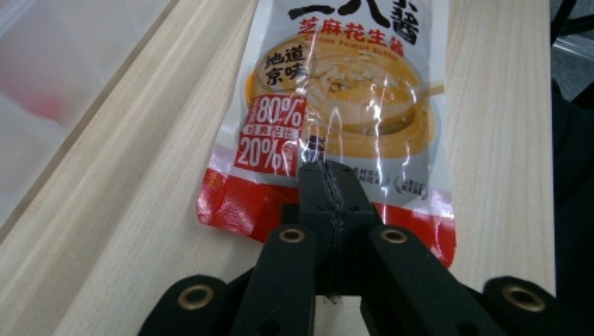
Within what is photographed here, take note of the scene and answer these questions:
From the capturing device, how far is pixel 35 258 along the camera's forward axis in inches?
3.91

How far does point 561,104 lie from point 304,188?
27.0 cm

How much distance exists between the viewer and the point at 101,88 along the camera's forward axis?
4.64 inches

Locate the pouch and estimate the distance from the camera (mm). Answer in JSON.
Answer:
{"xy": [343, 90], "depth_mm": 114}

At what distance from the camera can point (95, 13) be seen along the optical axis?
9.8 cm

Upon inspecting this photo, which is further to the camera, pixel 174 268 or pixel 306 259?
pixel 174 268

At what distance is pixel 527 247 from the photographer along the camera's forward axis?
120 mm

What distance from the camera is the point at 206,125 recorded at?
124 mm

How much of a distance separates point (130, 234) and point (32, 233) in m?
0.03

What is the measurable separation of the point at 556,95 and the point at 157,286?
1.035ft

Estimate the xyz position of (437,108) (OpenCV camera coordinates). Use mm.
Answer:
(60, -26, 130)

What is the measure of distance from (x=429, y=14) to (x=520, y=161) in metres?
0.08

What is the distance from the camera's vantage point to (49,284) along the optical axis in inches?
3.82

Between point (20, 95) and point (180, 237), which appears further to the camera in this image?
point (180, 237)

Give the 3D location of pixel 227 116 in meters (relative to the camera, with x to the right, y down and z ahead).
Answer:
(-0.028, -0.021, 0.121)

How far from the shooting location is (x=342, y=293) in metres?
0.08

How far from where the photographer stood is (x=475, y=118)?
0.14 metres
